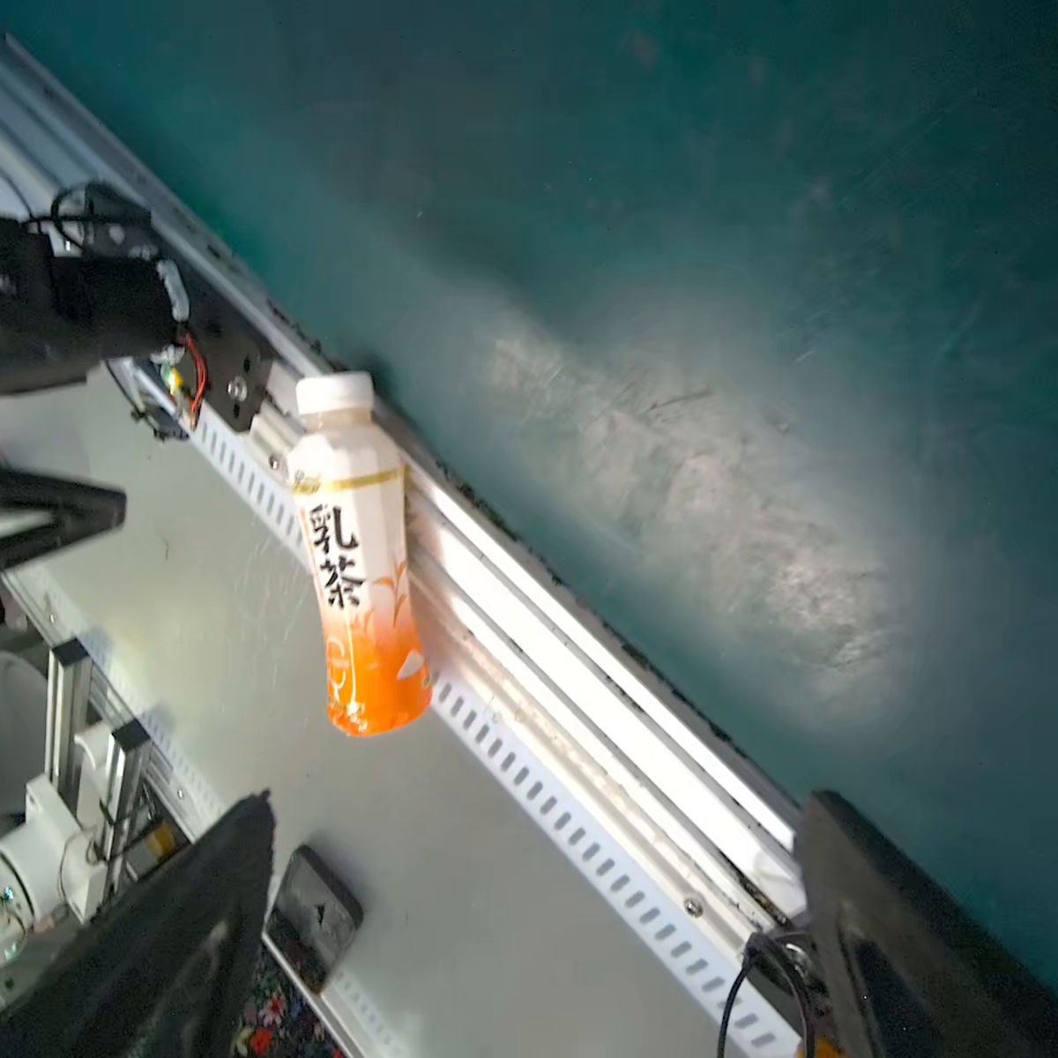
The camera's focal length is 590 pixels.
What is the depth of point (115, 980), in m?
0.062
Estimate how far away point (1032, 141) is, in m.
0.177
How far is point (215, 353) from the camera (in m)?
0.392
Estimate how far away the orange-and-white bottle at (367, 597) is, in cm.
29.7
